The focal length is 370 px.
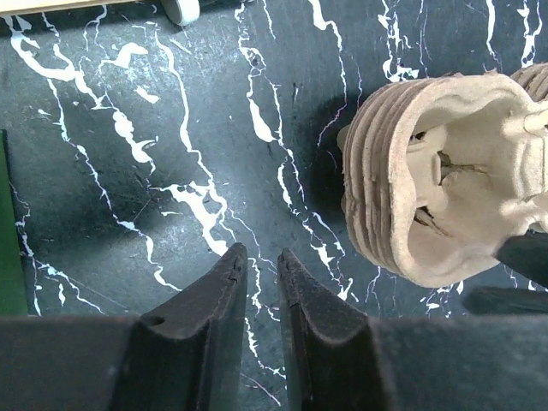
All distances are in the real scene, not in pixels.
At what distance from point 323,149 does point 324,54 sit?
0.057 metres

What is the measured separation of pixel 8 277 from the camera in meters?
0.172

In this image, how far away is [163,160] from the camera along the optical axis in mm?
197

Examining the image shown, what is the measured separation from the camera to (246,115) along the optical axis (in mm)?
211

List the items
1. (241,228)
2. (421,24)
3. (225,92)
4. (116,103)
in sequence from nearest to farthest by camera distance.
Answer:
(116,103), (225,92), (241,228), (421,24)

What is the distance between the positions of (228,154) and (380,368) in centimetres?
18.8

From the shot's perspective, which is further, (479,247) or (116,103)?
(479,247)

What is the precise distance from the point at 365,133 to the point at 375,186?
0.028m

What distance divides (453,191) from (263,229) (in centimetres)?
12.7

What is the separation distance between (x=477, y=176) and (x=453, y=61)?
9.3 centimetres

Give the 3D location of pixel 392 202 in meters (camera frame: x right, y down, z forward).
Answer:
(0.056, -0.001, 0.175)

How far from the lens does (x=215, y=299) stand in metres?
0.089

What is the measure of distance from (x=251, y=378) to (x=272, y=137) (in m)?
0.166

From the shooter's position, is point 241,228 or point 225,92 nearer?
point 225,92

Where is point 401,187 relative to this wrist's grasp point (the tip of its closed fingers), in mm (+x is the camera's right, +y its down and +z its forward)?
(65, -27, 25)

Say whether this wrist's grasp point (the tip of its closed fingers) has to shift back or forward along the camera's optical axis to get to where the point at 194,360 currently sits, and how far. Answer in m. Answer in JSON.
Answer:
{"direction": "back", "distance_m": 0.098}

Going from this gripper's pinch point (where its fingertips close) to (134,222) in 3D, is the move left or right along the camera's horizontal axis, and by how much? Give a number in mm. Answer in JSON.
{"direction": "left", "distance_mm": 70}

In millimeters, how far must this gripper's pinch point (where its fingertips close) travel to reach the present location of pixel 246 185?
79

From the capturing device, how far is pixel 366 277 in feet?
0.921

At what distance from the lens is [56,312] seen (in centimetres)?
19.1

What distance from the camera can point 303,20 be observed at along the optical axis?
213mm

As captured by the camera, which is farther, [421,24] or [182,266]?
[421,24]

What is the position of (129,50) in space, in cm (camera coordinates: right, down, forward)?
(-7.0, -7.6, 17.8)

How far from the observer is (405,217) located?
0.179m

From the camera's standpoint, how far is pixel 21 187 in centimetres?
17.2

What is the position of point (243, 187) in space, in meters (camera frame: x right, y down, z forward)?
(-0.018, -0.011, 0.220)

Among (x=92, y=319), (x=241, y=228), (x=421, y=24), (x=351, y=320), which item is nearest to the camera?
(x=92, y=319)
